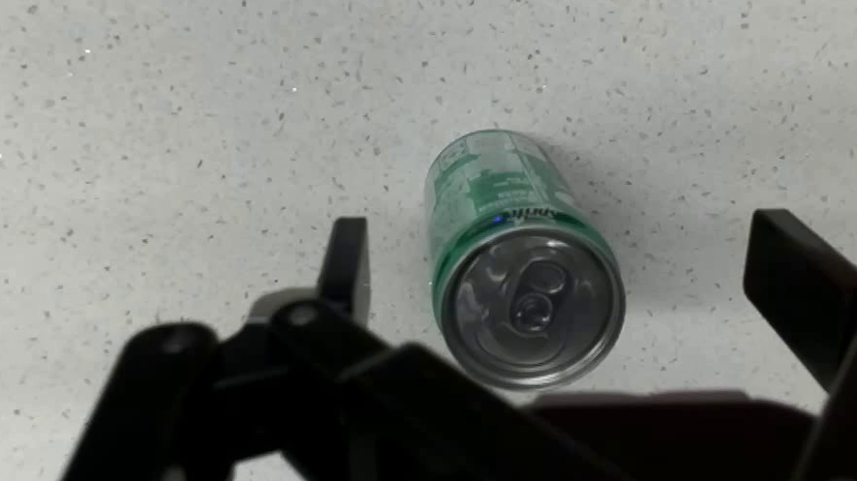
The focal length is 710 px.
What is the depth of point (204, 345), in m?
0.107
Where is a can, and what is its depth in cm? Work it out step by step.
Pixel: (529, 291)
Edges: (432, 264), (611, 252)
Apparent size = √((611 - 432)² + (264 - 252)²) = 179 px
True size ≈ 5.3 cm
Depth = focal length × true size / apparent size = 710 × 5.3 / 179 = 21.0 cm
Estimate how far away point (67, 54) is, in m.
0.273
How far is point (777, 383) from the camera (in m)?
0.332
